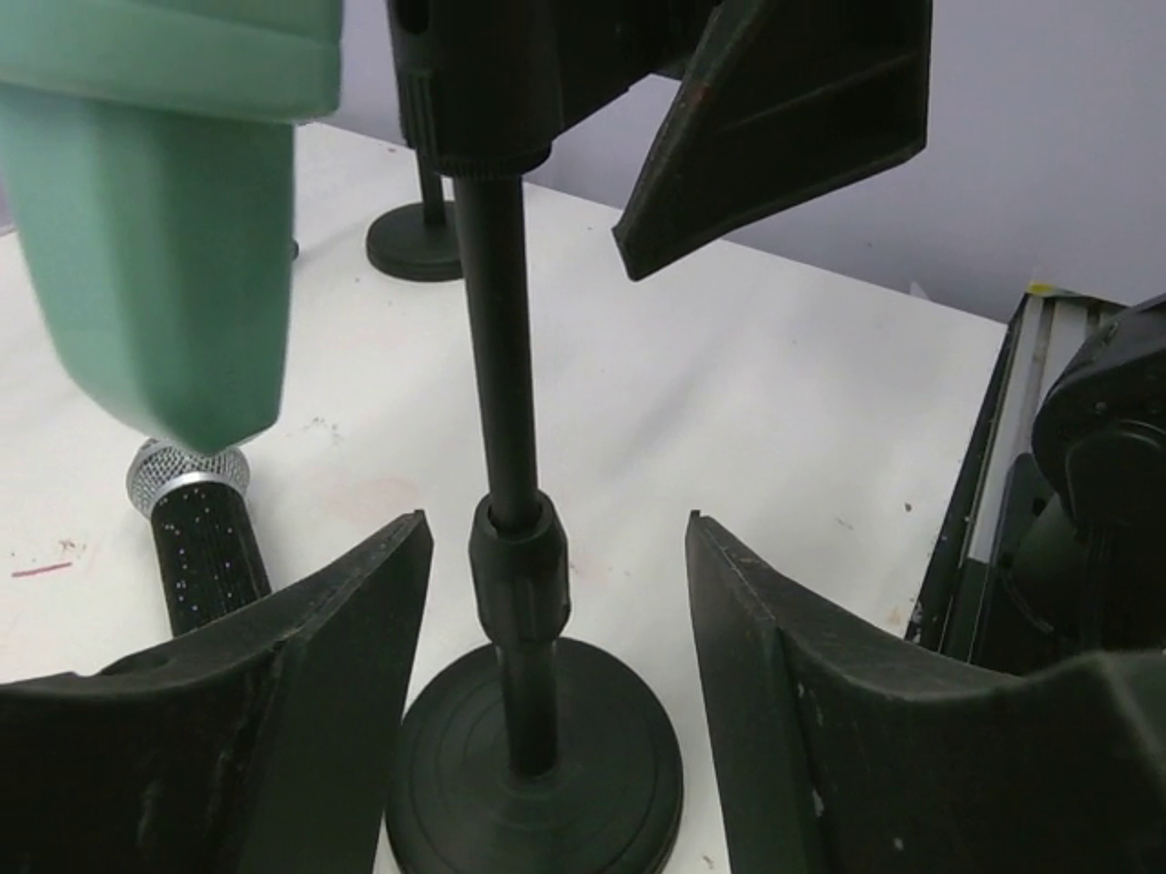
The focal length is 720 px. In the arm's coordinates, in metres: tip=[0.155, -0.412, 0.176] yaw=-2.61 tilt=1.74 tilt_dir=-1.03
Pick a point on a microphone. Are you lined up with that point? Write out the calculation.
Microphone: pixel (188, 492)
Spot straight below the gripper: (554, 827)
Gap right in the picture ≈ -0.166 m
Gap up in the picture ≈ 0.122 m
Picture right, in the arm's axes = (cos(yaw), sin(yaw)) = (cos(-2.61), sin(-2.61)) = (-0.862, -0.507)
Picture up, in the arm's axes = (-sin(yaw), cos(yaw)) = (0.507, -0.862)
Move = gap right × picture right + gap up × picture up = -0.166 × (-0.862, -0.507) + 0.122 × (0.507, -0.862) = (0.205, -0.021) m
Goal = tip + move = (0.155, -0.412) + (0.205, -0.021) = (0.360, -0.433) m
Length of the move = √(0.205² + (-0.021)²) = 0.206 m
Lined up (within 0.02 m)? 0.206 ≥ 0.02, so no
